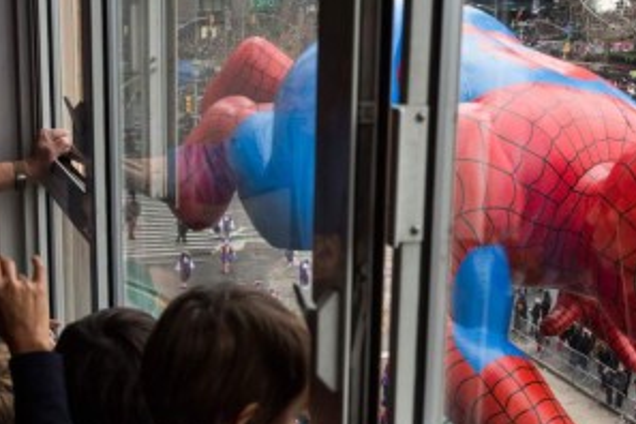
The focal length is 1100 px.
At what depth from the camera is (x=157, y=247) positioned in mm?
2077

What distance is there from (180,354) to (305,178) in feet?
1.26

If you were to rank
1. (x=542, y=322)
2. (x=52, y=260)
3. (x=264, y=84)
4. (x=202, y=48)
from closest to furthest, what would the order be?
(x=542, y=322) < (x=264, y=84) < (x=202, y=48) < (x=52, y=260)

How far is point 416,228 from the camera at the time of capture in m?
1.09

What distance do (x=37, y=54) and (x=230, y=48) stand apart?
4.16ft

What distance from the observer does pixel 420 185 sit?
3.54ft

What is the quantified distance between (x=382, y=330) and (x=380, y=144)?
0.20m

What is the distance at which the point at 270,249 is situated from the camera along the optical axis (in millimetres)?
1563

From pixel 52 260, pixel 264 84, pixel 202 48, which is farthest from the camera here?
pixel 52 260

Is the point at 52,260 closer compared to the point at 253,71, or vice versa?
the point at 253,71

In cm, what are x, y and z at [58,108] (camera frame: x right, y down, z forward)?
(-66, -26, 283)

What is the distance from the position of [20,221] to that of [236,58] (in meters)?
1.51

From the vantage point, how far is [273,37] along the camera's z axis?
1567 millimetres

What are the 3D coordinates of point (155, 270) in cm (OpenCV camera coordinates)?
(-31, 11, 209)

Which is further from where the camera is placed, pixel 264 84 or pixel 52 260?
pixel 52 260

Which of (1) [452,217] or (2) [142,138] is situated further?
(2) [142,138]

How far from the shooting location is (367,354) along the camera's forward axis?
3.77ft

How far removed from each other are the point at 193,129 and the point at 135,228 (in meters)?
0.47

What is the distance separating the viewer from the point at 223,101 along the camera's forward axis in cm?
163

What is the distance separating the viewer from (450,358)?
113cm

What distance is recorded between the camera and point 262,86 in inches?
61.2

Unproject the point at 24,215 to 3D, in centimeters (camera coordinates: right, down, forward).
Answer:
(-78, 1, 294)

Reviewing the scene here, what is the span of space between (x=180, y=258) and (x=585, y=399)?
1.12 m
